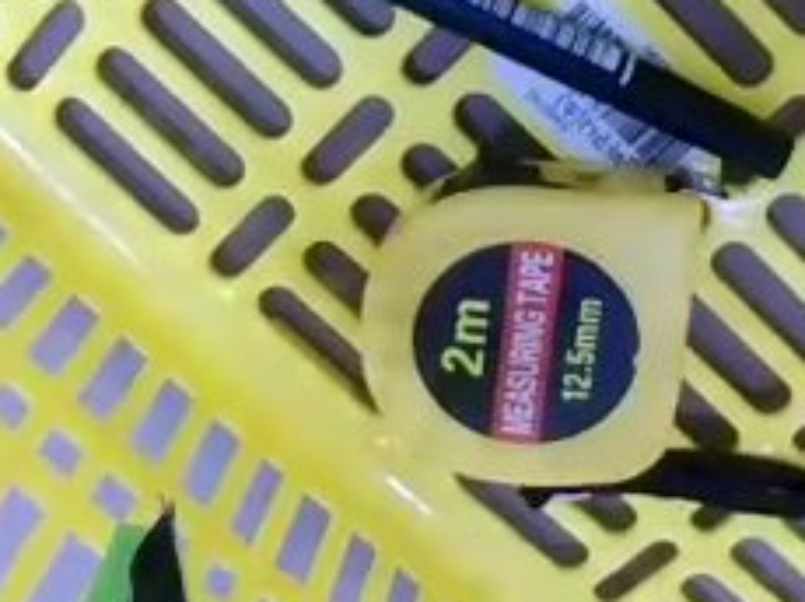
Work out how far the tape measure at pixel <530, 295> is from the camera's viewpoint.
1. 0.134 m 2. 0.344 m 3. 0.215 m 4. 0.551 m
3.
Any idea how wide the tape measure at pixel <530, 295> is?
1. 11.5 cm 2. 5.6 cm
2.
